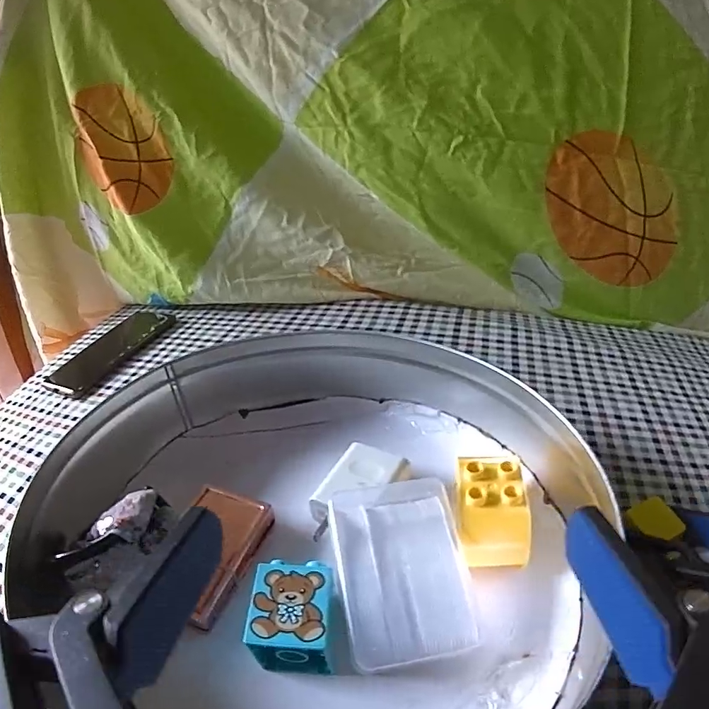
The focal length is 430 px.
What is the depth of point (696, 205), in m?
0.325
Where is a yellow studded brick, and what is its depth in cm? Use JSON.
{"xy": [490, 510], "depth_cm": 17.8}
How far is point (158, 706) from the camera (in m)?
0.126
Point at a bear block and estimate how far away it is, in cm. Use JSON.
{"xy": [287, 613], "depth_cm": 14.5}
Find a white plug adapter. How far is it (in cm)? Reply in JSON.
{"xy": [358, 472], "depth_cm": 22.2}
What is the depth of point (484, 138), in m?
0.329
